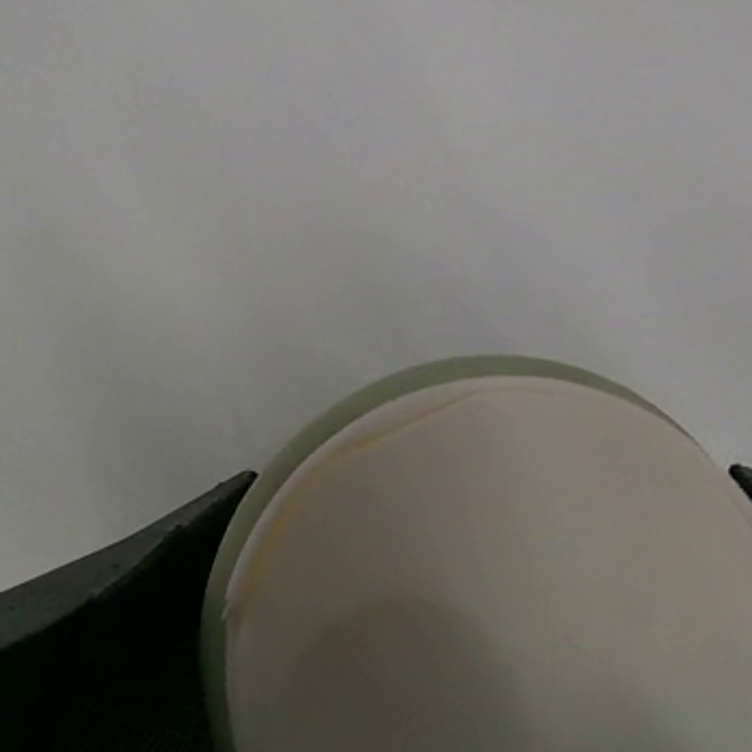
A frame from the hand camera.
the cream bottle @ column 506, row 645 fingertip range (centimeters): 7.5
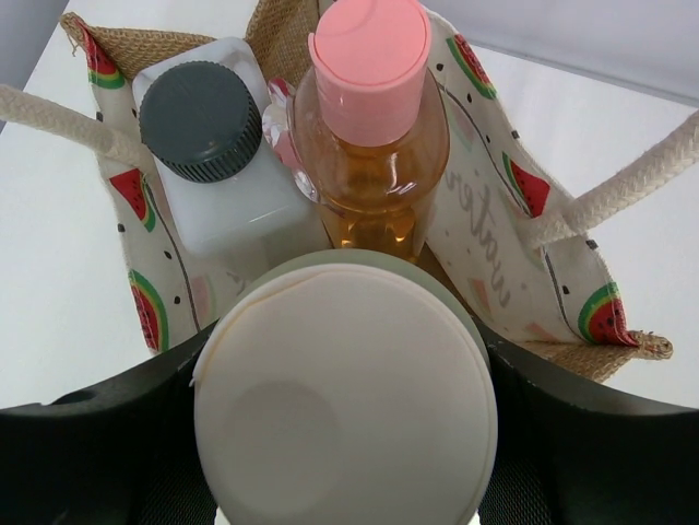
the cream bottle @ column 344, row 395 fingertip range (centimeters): 7.0
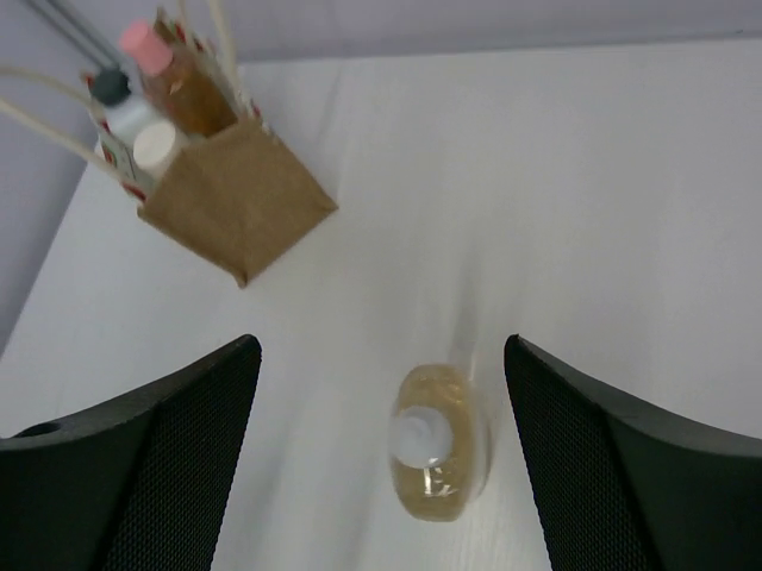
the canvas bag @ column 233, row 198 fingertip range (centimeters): 33.1
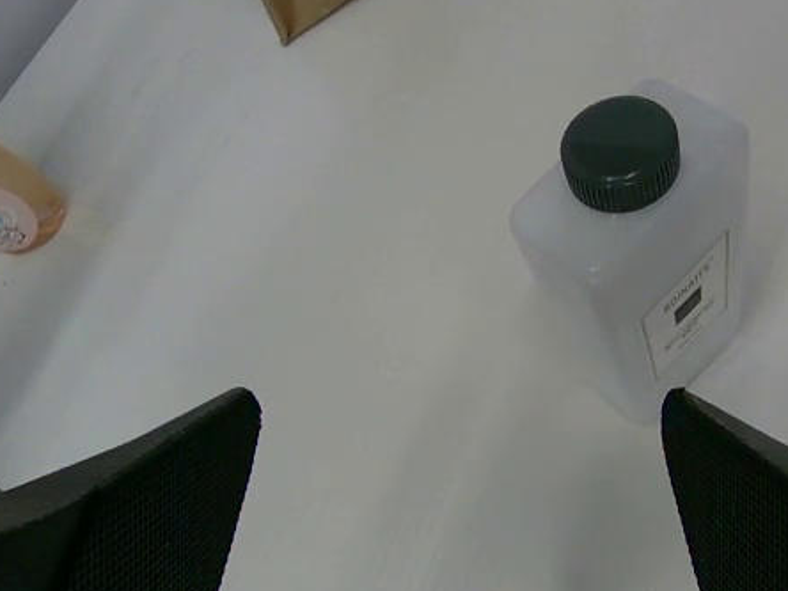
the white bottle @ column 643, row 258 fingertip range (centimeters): 9.6
